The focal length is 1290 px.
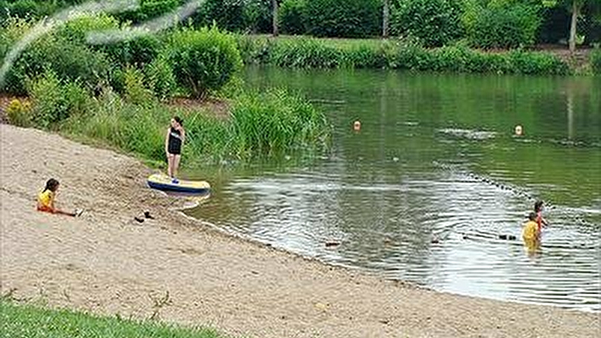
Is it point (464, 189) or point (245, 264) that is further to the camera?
point (464, 189)

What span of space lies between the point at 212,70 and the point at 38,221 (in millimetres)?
21029

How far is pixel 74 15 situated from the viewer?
39594mm

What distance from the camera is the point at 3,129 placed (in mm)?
29250

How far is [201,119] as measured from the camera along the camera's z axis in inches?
1294

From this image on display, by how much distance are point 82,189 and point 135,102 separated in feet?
34.9

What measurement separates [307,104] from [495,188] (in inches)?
344

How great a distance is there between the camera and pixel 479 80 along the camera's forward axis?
6562cm

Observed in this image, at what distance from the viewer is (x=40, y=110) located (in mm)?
32125

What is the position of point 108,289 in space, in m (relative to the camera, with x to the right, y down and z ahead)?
(-2.24, 1.41, 15.03)

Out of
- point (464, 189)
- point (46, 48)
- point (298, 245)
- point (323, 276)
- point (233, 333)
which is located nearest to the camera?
point (233, 333)

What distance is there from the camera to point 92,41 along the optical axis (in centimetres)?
3803

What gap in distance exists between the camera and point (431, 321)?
15.6 meters

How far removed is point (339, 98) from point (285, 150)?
62.4ft

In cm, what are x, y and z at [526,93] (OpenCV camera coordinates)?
(1008, -337, 5734)

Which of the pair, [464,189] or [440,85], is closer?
[464,189]

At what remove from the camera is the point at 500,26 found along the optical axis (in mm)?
77812

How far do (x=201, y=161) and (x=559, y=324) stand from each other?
1567 centimetres

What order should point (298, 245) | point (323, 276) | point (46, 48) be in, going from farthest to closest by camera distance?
point (46, 48) > point (298, 245) > point (323, 276)

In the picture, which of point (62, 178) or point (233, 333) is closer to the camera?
point (233, 333)

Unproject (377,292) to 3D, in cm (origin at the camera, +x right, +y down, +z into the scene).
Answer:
(103, 166, 1722)

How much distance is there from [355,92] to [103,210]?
34741 mm

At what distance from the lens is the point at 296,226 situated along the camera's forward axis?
23031mm
